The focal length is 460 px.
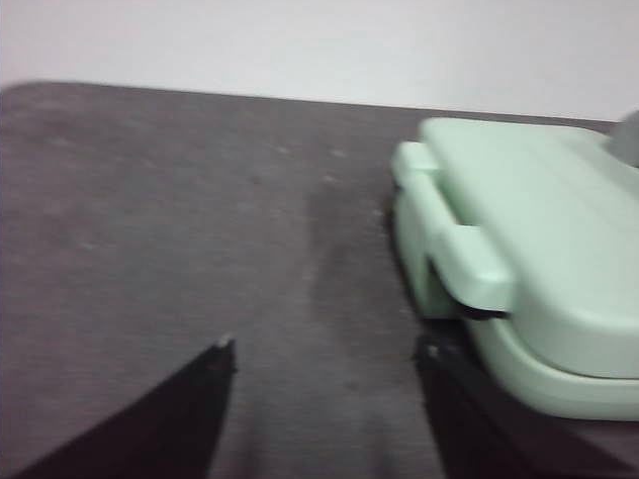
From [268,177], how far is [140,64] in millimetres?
329

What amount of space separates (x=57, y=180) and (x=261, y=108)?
295 mm

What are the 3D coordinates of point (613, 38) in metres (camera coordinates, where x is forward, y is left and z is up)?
(0.665, -0.429, 0.293)

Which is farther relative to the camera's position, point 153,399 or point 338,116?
point 338,116

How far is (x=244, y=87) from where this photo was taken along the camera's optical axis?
0.675 metres

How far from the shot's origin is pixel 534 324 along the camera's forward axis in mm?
205

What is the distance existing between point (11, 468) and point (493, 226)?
0.843ft

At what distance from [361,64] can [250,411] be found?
0.560 metres

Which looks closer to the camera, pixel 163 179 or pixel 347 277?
pixel 347 277

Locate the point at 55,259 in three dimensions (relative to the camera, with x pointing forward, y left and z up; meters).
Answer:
(0.326, 0.185, -0.014)

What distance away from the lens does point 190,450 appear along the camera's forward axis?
93 millimetres

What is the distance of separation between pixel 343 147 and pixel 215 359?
0.462 meters

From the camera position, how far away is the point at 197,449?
0.096m

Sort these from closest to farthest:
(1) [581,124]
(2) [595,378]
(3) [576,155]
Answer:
1. (2) [595,378]
2. (3) [576,155]
3. (1) [581,124]

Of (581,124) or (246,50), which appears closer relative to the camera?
(246,50)

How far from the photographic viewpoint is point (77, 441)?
7.6 centimetres

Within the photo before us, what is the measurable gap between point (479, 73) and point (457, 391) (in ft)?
2.268

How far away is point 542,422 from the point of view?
0.077 meters

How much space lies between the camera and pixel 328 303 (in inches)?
12.19

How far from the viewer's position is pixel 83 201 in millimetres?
393

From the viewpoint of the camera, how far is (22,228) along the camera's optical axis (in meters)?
0.353

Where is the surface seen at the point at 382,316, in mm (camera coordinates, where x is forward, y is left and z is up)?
(303, -42, -51)

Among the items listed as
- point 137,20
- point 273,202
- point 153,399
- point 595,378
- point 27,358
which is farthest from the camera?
point 137,20
